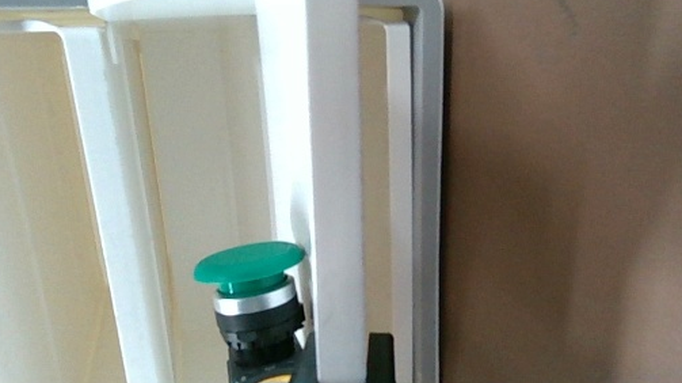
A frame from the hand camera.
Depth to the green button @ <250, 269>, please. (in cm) 14.9 centimeters.
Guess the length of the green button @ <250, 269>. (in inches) 1.2 inches.
